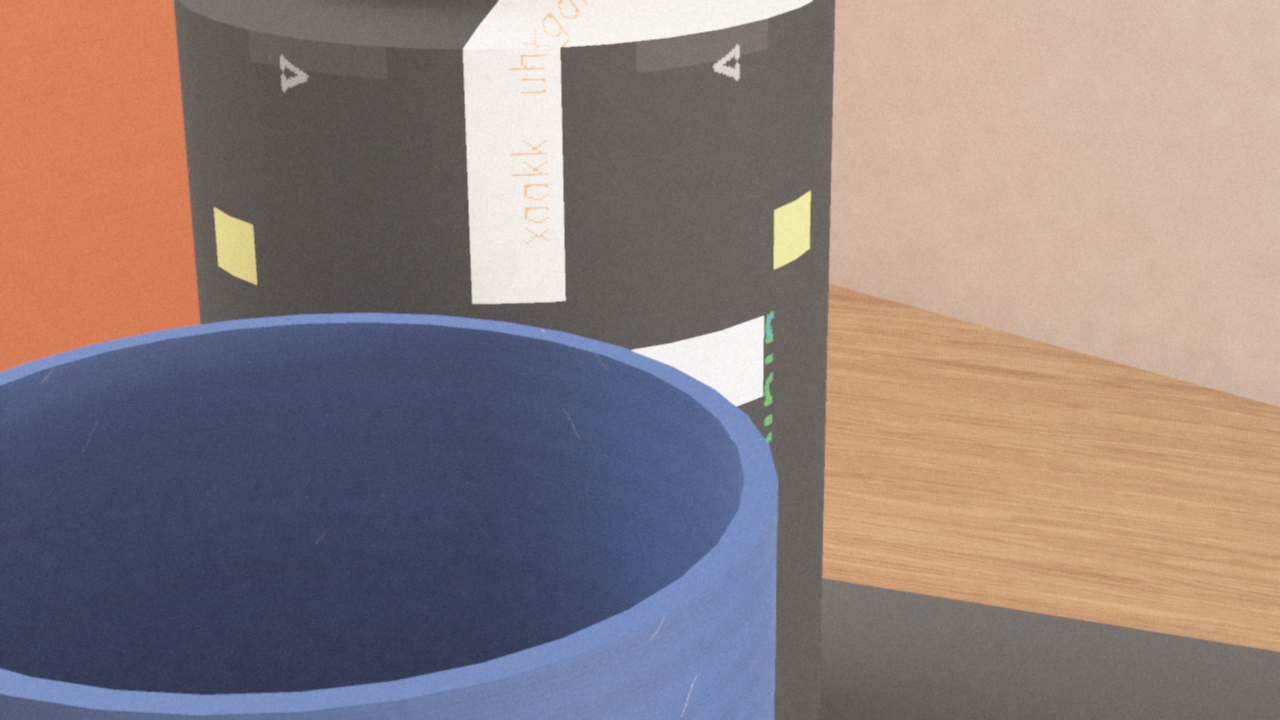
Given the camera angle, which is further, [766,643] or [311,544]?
[311,544]

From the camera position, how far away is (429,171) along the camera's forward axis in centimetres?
27.4

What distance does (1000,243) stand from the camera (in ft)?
14.293

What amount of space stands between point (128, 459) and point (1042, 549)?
131.70 inches

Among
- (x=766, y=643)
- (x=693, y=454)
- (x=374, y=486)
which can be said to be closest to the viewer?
(x=766, y=643)

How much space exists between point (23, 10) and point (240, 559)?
3.795 metres

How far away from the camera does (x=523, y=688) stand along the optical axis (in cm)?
17.4

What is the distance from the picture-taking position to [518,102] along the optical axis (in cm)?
27.1

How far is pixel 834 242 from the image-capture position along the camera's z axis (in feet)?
15.222

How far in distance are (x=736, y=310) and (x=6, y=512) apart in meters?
0.099

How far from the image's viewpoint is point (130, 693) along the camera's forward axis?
17.1cm

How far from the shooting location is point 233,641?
0.257 metres

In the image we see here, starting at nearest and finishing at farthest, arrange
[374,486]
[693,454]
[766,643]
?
[766,643], [693,454], [374,486]

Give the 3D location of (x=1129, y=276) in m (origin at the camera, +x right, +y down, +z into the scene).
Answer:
(0.898, -0.153, 4.178)

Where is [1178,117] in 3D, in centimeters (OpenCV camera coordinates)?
(95.0, -42.8, 401.9)

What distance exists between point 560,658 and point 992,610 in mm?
244

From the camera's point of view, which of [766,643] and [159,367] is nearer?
[766,643]

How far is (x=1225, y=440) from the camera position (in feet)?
12.795

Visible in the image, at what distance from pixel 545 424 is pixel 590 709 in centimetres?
6.9

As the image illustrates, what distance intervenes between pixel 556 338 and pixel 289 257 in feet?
0.191

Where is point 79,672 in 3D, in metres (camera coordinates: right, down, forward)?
(-0.061, 0.034, 0.247)

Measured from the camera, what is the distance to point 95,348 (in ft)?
0.787

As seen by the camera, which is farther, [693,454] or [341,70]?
[341,70]
